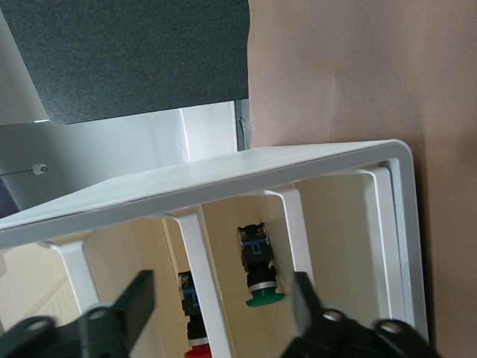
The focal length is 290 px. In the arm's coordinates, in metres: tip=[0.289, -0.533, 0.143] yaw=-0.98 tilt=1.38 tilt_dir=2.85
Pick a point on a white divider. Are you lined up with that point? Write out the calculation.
White divider: pixel (202, 253)
Going straight down, the gripper lands at: (443, 234)
Offset right in the picture ≈ -0.024 m
Offset up in the picture ≈ 0.004 m
Picture right, in the arm's axes = (cos(yaw), sin(yaw)) = (cos(-0.98), sin(-0.98)) = (0.557, -0.830)
Picture up, in the arm's axes = (-sin(yaw), cos(yaw)) = (0.830, 0.557)
Move = offset right × picture right + offset up × picture up = -0.024 × (0.557, -0.830) + 0.004 × (0.830, 0.557) = (-0.010, 0.022) m
New position = tip + move = (0.289, -0.533) + (-0.010, 0.022) = (0.279, -0.511) m
Distance to move = √((-0.010)² + 0.022²) = 0.024 m
Lined up (within 0.02 m)? 0.024 ≥ 0.02, so no
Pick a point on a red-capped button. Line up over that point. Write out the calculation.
Red-capped button: pixel (189, 327)
Going straight down, the gripper lands at: (443, 234)
Offset right in the picture ≈ -0.030 m
Offset up in the picture ≈ -0.118 m
Picture right, in the arm's axes = (cos(yaw), sin(yaw)) = (cos(-0.98), sin(-0.98)) = (0.557, -0.830)
Picture up, in the arm's axes = (-sin(yaw), cos(yaw)) = (0.830, 0.557)
Move = offset right × picture right + offset up × picture up = -0.030 × (0.557, -0.830) + (-0.118) × (0.830, 0.557) = (-0.115, -0.041) m
New position = tip + move = (0.289, -0.533) + (-0.115, -0.041) = (0.174, -0.574) m
Distance to move = √((-0.115)² + (-0.041)²) = 0.122 m
Lined up before moving (within 0.02 m)? 0.122 ≥ 0.02, so no
